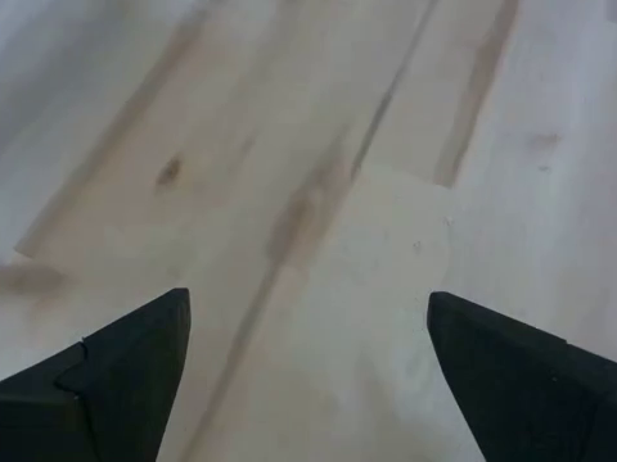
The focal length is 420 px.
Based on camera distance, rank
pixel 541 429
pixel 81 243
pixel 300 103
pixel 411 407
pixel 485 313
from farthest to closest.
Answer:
pixel 300 103
pixel 81 243
pixel 411 407
pixel 485 313
pixel 541 429

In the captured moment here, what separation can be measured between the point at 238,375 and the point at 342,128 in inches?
4.94

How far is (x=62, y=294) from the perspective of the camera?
0.172 meters

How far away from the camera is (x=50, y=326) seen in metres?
0.167

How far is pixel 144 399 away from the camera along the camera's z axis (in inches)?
2.99

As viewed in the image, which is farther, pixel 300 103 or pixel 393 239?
pixel 300 103

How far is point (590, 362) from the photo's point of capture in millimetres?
71

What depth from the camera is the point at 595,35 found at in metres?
0.233

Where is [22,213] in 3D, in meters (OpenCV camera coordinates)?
(-0.139, -0.008, 0.189)

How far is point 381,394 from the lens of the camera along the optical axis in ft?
0.515

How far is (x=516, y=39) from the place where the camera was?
0.764 feet

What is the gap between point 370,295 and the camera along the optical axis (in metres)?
0.173

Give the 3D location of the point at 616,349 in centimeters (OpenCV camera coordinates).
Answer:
(11.5, 4.5, 16.4)

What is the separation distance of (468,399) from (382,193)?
114mm

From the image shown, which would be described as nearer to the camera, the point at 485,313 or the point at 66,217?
the point at 485,313

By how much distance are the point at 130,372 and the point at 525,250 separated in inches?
6.51

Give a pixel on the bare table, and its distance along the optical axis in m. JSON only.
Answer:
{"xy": [306, 347], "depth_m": 0.164}
